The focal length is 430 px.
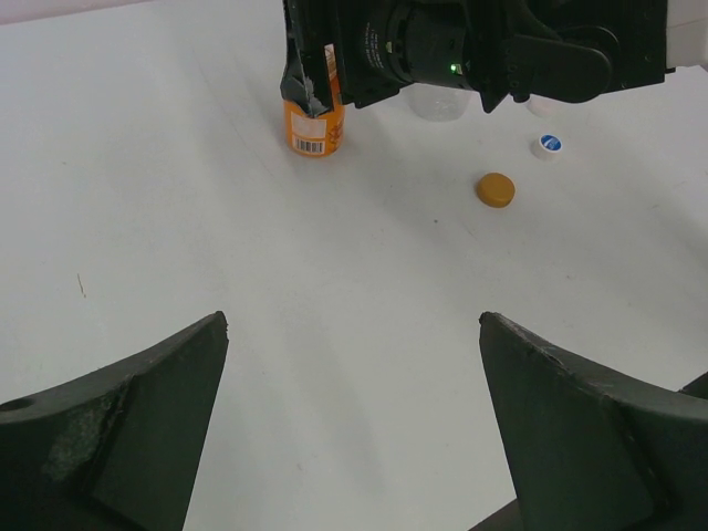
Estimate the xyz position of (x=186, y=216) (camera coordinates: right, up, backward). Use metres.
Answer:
(-0.168, 0.052, -0.423)

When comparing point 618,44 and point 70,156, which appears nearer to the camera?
point 618,44

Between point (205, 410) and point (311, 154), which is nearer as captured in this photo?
point (205, 410)

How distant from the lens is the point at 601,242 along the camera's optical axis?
18.14 inches

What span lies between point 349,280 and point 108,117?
1.066 feet

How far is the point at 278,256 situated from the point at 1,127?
329mm

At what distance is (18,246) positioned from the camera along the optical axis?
39.0 cm

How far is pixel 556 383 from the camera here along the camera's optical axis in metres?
0.092

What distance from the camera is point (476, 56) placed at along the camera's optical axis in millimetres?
256

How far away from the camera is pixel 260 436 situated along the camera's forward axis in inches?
13.35

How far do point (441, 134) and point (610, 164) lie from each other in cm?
20.7

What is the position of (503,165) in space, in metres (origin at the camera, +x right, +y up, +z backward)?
(0.168, 0.119, -0.497)

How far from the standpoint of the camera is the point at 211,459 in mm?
327

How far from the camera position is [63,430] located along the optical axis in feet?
0.218

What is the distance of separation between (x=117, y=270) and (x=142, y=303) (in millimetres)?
42

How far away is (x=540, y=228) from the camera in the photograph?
18.14 inches

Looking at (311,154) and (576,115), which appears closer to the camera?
(311,154)
